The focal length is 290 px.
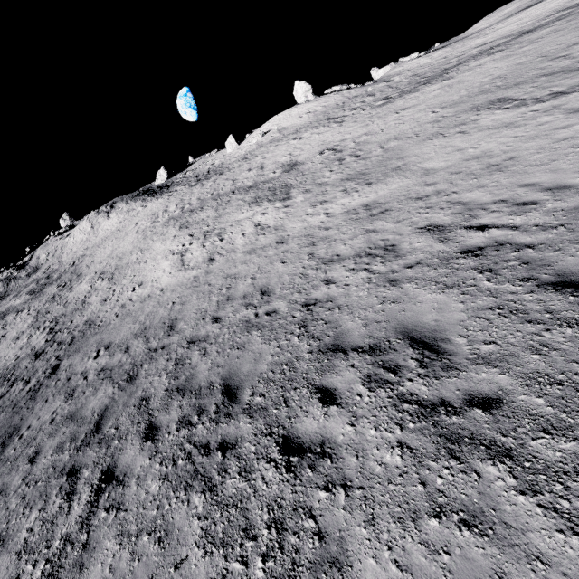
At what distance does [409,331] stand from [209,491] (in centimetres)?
436

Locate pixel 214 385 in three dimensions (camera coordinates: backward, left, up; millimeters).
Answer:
(-6812, 1756, -2267)

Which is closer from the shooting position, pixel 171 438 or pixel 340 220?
pixel 171 438

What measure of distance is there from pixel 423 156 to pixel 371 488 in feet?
44.3

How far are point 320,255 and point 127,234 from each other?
103ft

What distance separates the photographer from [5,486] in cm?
708

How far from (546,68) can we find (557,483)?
63.7 ft

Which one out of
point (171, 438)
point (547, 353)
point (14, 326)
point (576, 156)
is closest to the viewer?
point (547, 353)

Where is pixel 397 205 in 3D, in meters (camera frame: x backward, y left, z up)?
(-10.55, -3.94, 3.05)

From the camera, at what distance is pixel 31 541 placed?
530cm

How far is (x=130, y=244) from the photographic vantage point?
1138 inches

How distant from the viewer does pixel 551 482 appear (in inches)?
114

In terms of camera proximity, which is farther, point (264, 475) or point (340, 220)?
point (340, 220)

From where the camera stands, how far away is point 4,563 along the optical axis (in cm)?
517

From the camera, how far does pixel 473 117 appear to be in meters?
13.7

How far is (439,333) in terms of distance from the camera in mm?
5125

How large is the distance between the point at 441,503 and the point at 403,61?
54768 mm

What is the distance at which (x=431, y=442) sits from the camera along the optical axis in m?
3.70

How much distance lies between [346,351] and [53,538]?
6221 mm

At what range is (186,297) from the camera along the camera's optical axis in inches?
512

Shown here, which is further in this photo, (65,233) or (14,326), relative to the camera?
(65,233)

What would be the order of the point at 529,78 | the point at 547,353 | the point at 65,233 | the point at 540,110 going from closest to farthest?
the point at 547,353
the point at 540,110
the point at 529,78
the point at 65,233

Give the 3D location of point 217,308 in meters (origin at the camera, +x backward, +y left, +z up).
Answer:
(-10.61, 2.64, -0.68)
